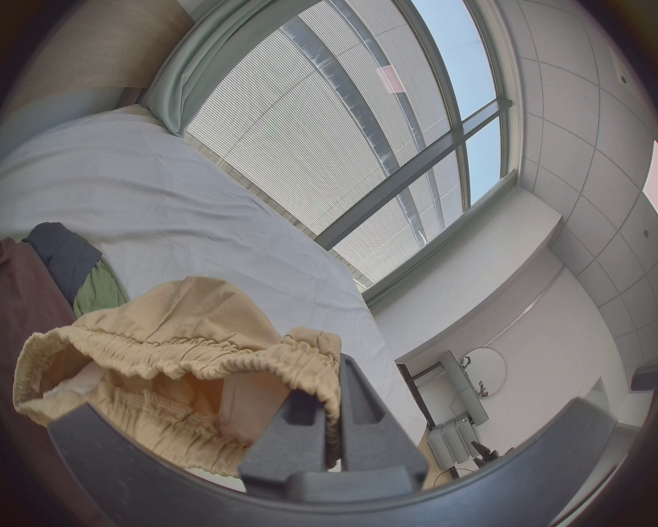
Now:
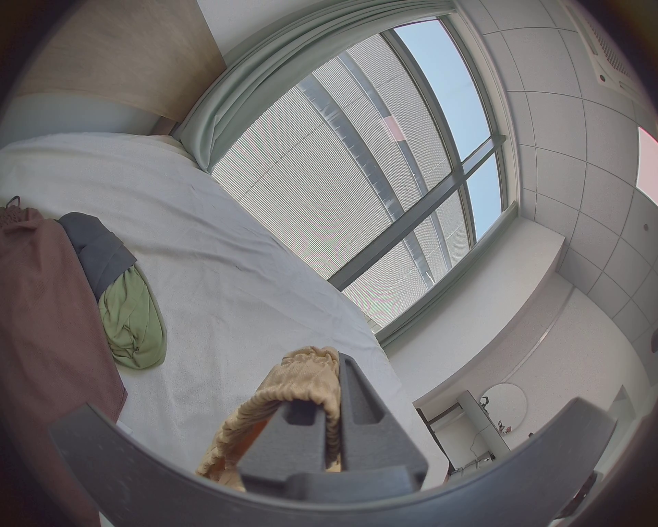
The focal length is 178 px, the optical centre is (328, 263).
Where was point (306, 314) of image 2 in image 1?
[287, 278]
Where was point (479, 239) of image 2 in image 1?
[474, 203]
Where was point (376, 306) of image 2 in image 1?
[368, 262]
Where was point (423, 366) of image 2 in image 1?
[409, 325]
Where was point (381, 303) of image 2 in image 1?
[372, 259]
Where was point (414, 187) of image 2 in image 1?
[411, 142]
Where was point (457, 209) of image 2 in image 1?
[453, 169]
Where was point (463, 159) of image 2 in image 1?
[464, 118]
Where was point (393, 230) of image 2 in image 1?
[387, 185]
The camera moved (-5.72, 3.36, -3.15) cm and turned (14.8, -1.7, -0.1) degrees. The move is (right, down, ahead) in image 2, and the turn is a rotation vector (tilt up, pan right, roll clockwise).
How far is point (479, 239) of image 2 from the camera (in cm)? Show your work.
In image 1: (474, 203)
Lens distortion: too large to triangulate
Estimated depth ≈ 185.7 cm
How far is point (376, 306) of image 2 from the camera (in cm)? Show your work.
In image 1: (368, 262)
Lens distortion: small
Without the rotation = (368, 262) rotated by (-14.8, 1.7, 0.1) degrees = (375, 309)
Disparity in y = 309 - 306 = 3 px, too small to triangulate
Estimated depth ≈ 184.5 cm
